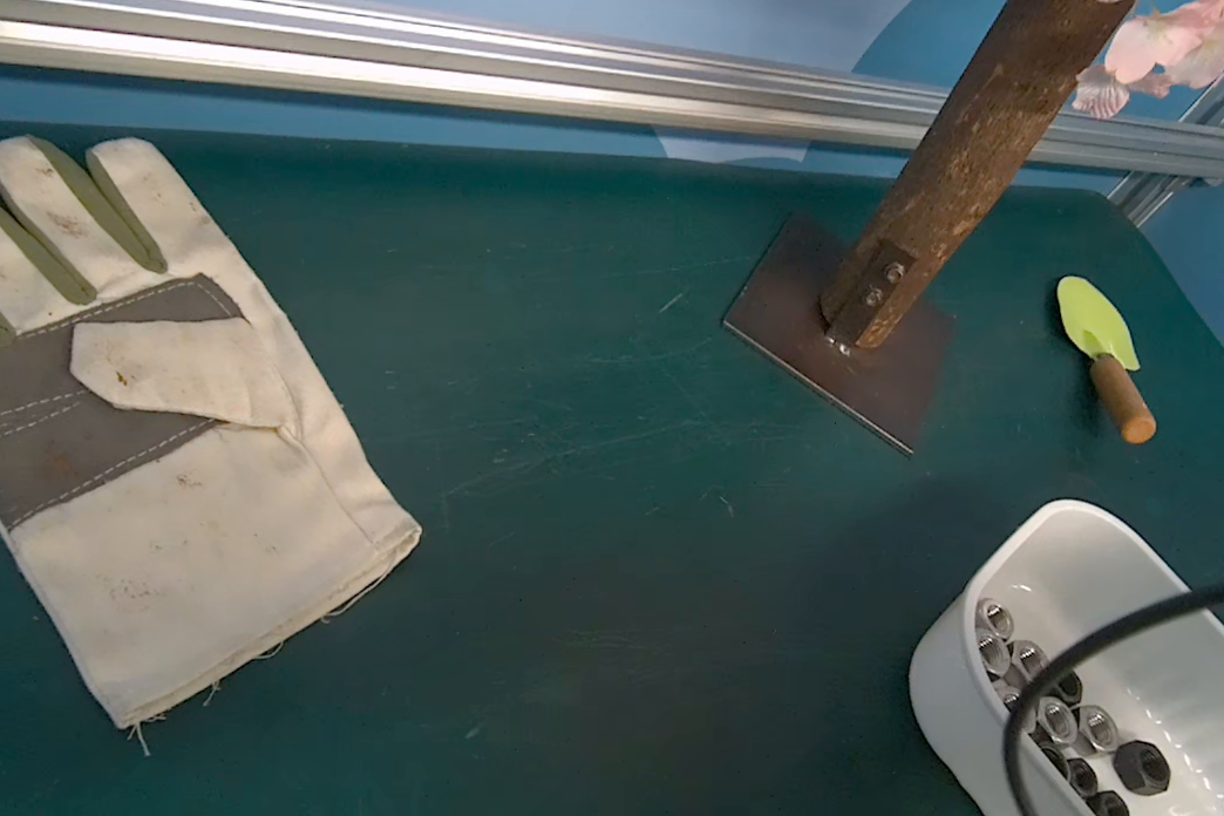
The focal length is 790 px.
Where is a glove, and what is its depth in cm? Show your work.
Pixel: (76, 324)
Opposite edges: (6, 210), (277, 645)
Apparent span = sqrt((277 - 6)**2 + (645 - 210)**2) = 513 px
Physical span ~ 21.8 cm
Distance = focal length * physical span / apparent span = 790 * 21.8 / 513 = 33.6 cm
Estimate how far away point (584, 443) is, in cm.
39.2
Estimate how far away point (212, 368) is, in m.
0.336
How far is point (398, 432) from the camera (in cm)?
36.0
